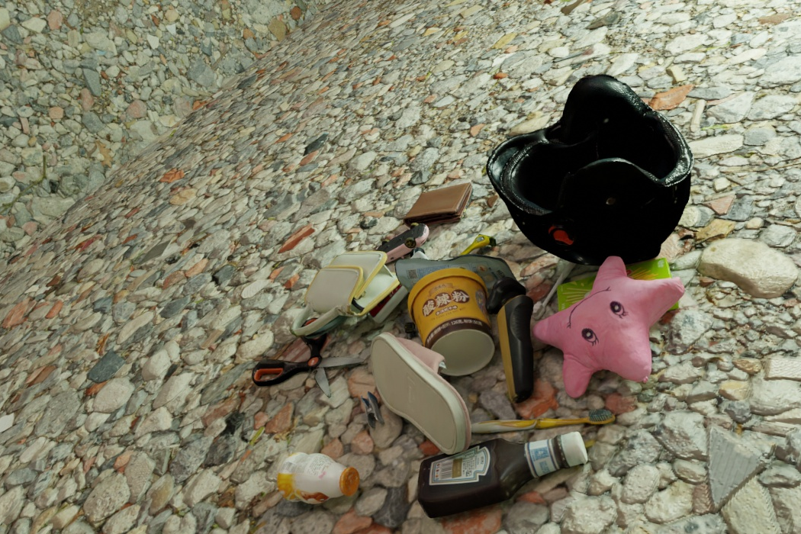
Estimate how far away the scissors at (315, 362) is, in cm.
114.8
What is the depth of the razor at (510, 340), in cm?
92.0
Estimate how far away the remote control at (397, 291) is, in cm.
115.9
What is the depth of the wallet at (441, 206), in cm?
134.4
